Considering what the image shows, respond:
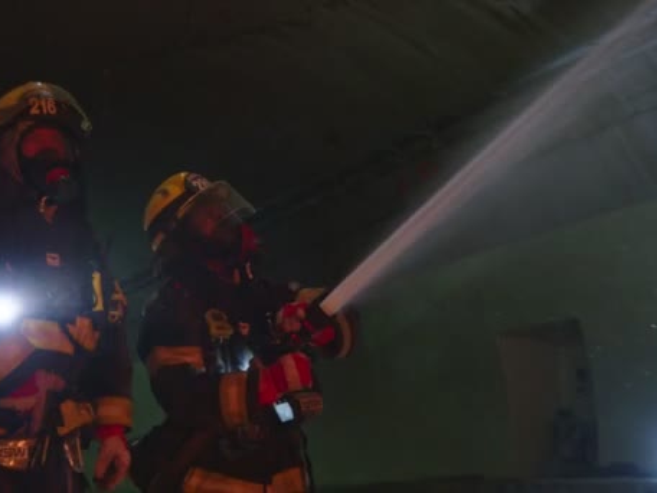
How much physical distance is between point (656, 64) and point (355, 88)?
195 centimetres

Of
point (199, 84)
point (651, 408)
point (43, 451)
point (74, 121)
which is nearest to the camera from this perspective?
point (43, 451)

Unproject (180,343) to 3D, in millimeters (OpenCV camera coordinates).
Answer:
(-660, 435, 3753)

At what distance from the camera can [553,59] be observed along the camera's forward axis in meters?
4.66

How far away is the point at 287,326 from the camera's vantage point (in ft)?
11.7

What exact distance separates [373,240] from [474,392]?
167cm

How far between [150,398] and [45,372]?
19.4 ft

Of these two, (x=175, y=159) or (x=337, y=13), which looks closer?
(x=337, y=13)

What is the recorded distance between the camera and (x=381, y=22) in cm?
473

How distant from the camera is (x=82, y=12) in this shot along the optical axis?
480cm

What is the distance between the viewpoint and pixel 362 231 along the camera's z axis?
6.75 metres

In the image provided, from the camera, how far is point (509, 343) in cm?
530

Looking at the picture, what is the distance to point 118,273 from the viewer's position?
9.41 m

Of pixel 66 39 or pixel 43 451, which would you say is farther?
pixel 66 39

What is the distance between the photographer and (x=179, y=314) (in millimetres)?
3825

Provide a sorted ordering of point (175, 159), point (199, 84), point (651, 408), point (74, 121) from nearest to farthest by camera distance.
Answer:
point (74, 121)
point (651, 408)
point (199, 84)
point (175, 159)

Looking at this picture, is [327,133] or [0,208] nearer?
[0,208]

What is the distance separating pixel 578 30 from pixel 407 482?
3.12 meters

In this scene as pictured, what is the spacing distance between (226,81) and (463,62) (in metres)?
1.60

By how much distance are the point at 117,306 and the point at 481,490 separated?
2.48m

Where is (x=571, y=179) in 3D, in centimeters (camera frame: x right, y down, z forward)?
(142, -39, 494)

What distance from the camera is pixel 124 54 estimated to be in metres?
5.26

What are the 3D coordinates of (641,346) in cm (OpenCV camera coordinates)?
(165, 53, 443)
